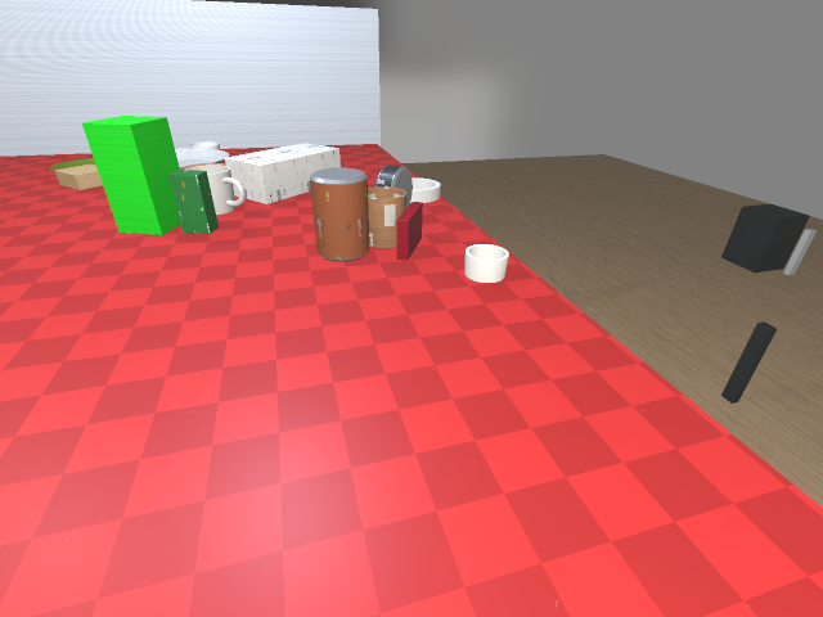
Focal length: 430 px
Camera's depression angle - 30°
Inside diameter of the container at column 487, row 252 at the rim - 46 mm
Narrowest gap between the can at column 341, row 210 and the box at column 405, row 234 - 42 mm
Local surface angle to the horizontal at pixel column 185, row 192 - 90°
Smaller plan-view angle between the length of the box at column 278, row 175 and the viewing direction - 33°
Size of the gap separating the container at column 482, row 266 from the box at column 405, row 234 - 79 mm
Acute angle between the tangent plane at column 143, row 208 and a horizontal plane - 90°
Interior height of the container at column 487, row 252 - 26 mm
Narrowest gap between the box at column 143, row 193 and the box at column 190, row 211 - 23 mm
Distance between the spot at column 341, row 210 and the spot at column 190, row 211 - 266 mm
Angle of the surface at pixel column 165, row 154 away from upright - 0°
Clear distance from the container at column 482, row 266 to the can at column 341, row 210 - 138 mm
